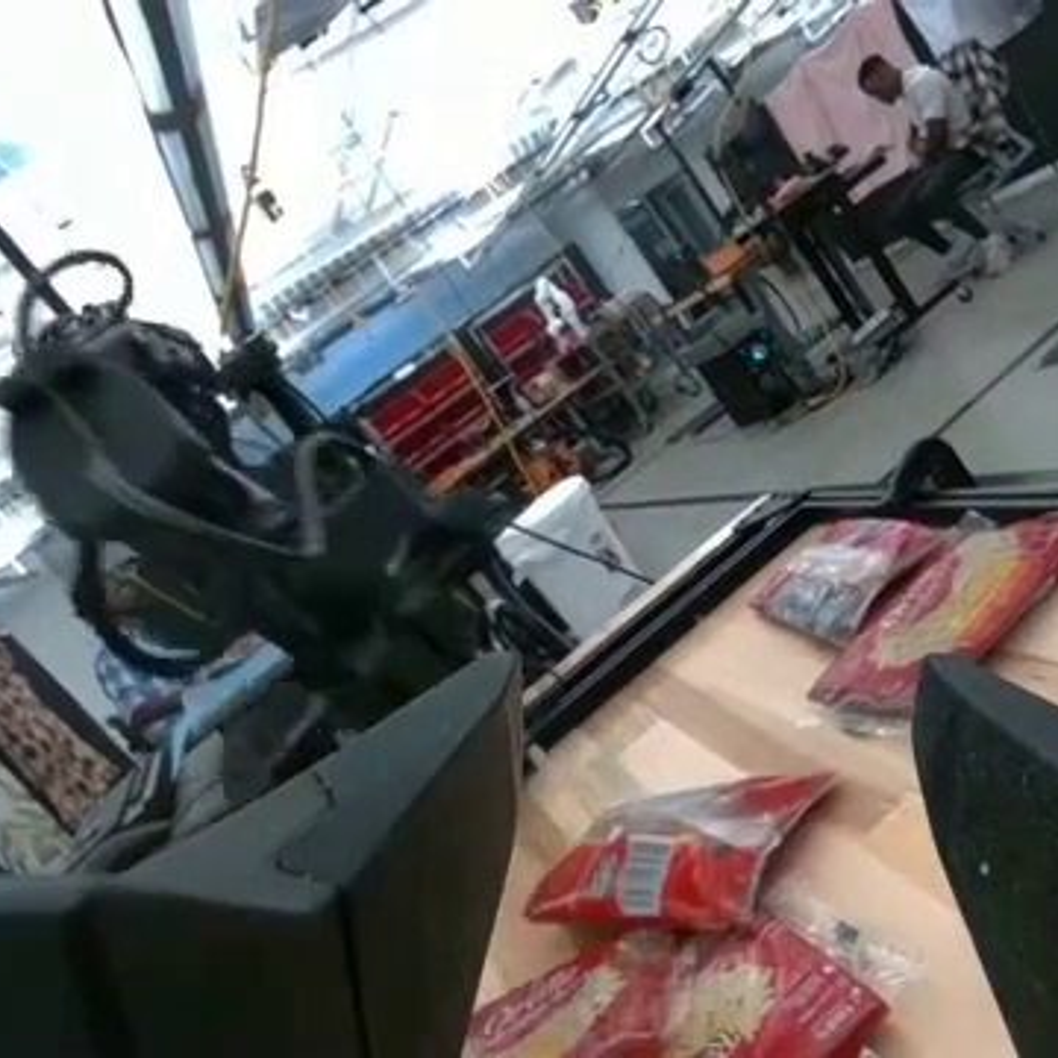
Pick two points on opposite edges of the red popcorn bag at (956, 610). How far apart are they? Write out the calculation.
Actual size ≈ 17.9 cm
Edges: (843, 723), (1051, 516)
Apparent size = sqrt((1051 - 843)^2 + (723 - 516)^2) = 293 px
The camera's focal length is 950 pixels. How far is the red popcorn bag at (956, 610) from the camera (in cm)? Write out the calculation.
Depth = focal length * actual size / apparent size = 950 * 17.9 / 293 = 58.0 cm
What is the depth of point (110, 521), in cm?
37.9
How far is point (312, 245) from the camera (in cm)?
499.1
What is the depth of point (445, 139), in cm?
505.9
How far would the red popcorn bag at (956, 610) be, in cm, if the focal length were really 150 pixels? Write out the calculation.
Depth = focal length * actual size / apparent size = 150 * 17.9 / 293 = 9.2 cm
